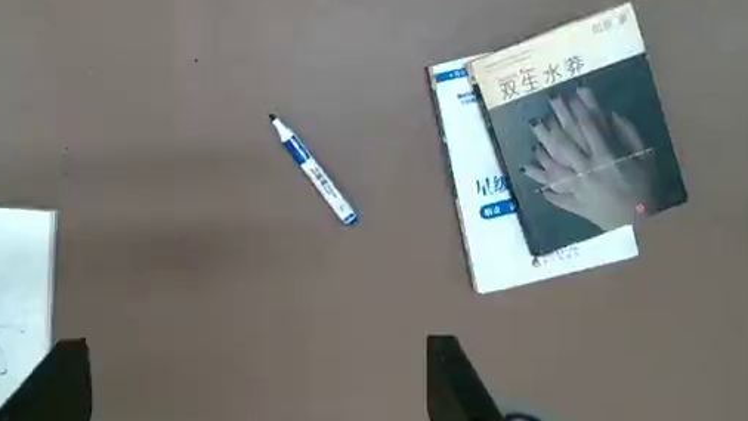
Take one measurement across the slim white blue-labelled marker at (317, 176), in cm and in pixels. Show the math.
Actual size: about 13.6 cm
Edge pixels: (270, 114), (354, 224)
Size in pixels = sqrt((354 - 270)^2 + (224 - 114)^2) = 138 px
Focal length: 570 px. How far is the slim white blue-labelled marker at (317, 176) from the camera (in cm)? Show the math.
Depth = focal length * actual size / size in pixels = 570 * 13.6 / 138 = 56.2 cm
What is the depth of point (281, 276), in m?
0.583
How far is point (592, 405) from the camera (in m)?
0.607
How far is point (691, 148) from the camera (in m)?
0.589
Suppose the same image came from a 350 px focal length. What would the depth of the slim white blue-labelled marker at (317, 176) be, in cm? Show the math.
Depth = focal length * actual size / size in pixels = 350 * 13.6 / 138 = 34.5 cm
